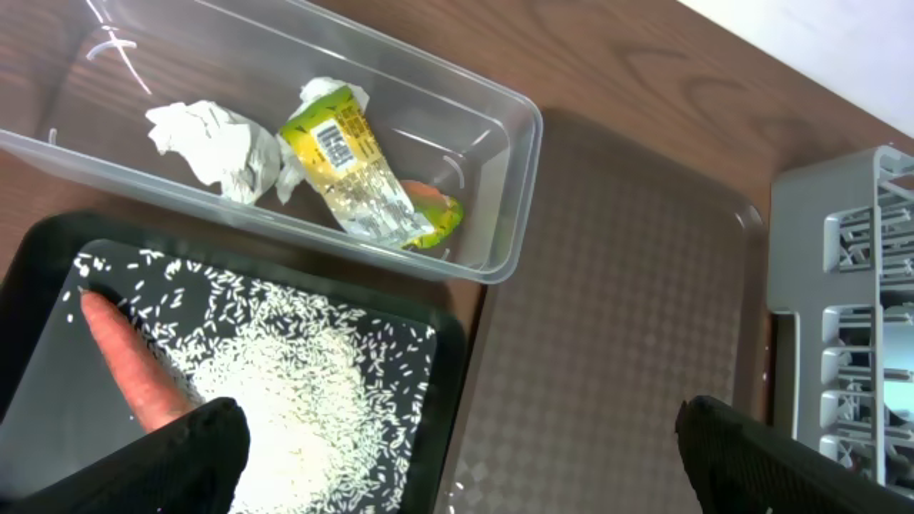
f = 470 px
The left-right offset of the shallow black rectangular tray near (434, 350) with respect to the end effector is 2 cm to the left.
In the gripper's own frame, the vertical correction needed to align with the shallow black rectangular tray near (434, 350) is 16 cm down.
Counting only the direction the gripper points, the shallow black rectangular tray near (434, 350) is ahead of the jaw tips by 23 cm.
